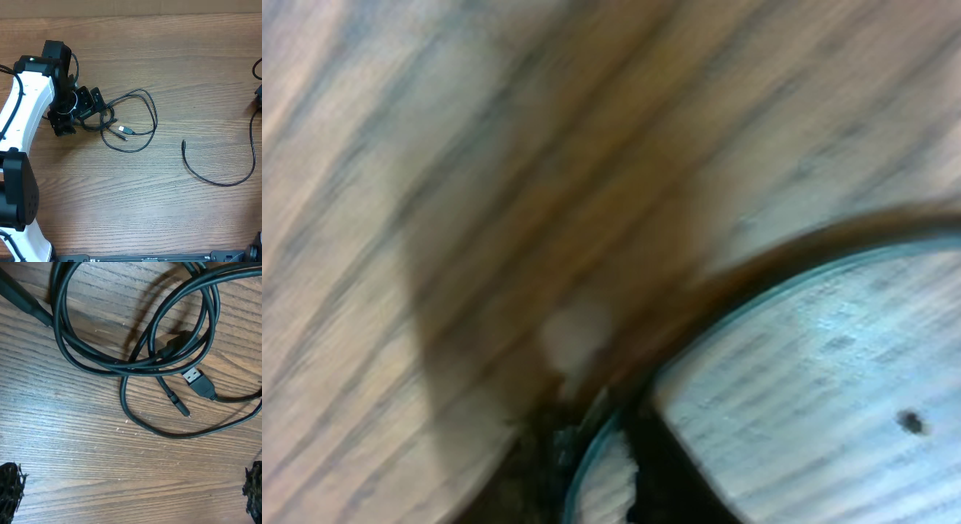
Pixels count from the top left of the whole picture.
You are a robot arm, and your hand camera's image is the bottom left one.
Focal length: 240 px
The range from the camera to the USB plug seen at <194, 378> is 19.8 centimeters.
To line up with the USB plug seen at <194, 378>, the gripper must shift right.
